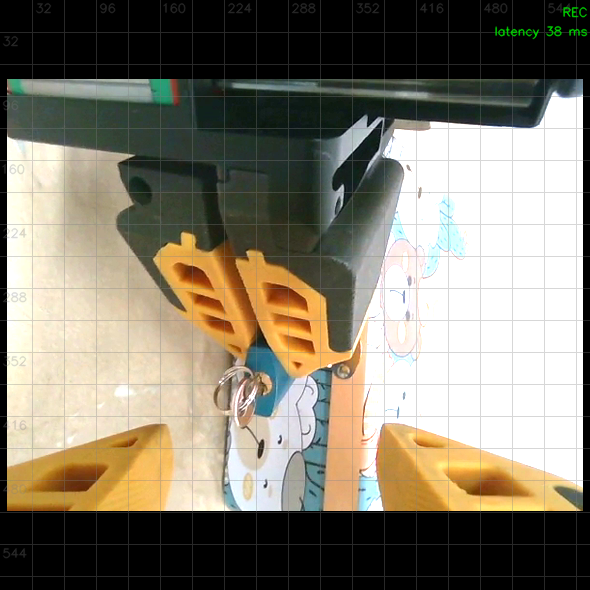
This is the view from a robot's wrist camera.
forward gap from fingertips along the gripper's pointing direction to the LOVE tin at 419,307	0.093 meters
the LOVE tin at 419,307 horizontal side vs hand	right
